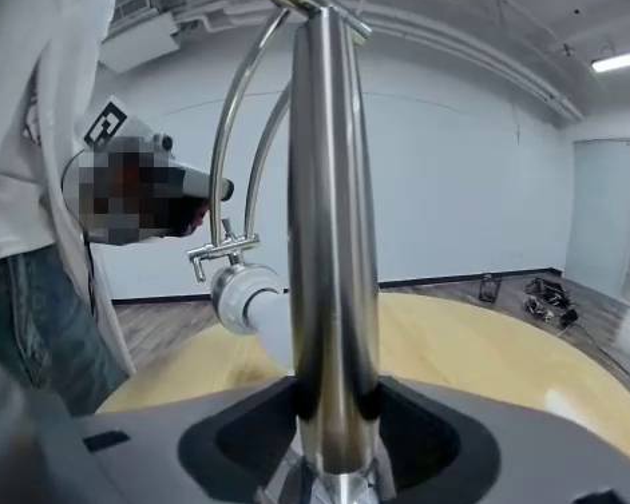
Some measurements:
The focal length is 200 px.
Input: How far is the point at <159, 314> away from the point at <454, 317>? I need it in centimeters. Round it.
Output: It's about 270 centimeters.
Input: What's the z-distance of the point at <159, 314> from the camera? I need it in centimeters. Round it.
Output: I'd say 196 centimeters.
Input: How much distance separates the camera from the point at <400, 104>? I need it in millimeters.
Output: That's 1989 millimeters.
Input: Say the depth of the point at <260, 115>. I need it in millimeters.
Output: It's 2002 millimeters away.
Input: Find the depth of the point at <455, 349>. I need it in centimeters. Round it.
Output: About 21 centimeters from the camera.
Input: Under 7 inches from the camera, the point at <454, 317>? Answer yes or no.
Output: No.
